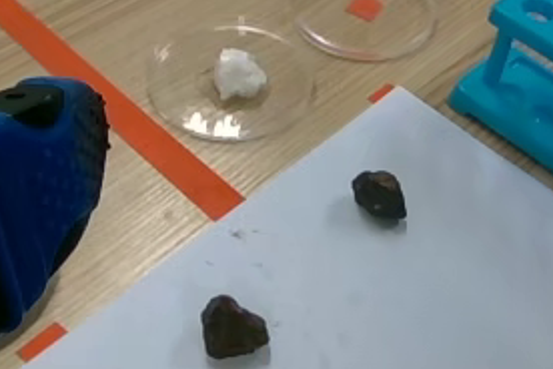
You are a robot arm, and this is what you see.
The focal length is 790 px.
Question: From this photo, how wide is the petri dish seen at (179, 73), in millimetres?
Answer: Roughly 89 mm

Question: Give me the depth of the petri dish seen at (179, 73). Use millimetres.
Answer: Roughly 441 mm

